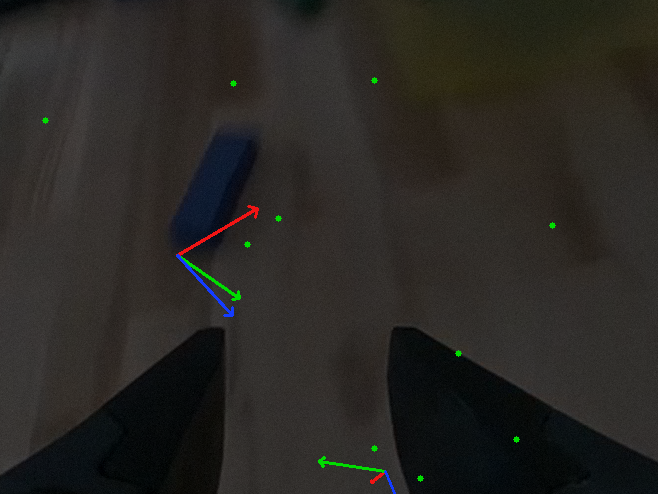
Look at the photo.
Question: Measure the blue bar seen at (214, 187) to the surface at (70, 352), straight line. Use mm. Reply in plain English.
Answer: Going straight from the blue bar seen at (214, 187) to the surface at (70, 352) covers 112 millimeters.

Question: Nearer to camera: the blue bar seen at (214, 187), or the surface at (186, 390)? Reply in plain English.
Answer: In the comparison between the blue bar seen at (214, 187) and the surface at (186, 390), the closer to the camera is the surface at (186, 390).

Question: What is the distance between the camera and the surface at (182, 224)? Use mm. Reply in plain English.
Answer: From the viewpoint of this photo, the surface at (182, 224) is 322 millimeters away.

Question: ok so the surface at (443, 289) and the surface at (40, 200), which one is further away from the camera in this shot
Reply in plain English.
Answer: Between the surface at (443, 289) and the surface at (40, 200), the one lying at greater depth is the surface at (40, 200).

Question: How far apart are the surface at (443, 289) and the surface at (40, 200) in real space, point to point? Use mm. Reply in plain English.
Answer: From the surface at (443, 289) to the surface at (40, 200) it is 250 millimeters.

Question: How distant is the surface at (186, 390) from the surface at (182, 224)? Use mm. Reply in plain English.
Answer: The real-world distance between the surface at (182, 224) and the surface at (186, 390) is approximately 252 millimeters.

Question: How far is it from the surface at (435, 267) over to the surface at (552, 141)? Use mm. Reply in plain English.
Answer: The surface at (552, 141) lies at a distance from the surface at (435, 267) of about 92 millimeters.

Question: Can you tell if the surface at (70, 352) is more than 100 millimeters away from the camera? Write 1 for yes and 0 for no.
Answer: 1

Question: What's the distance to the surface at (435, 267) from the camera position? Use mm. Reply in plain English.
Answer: From the viewpoint of this photo, the surface at (435, 267) is 295 millimeters away.

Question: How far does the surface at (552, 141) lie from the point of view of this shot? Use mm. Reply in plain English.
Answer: From the viewpoint of this photo, the surface at (552, 141) is 327 millimeters away.

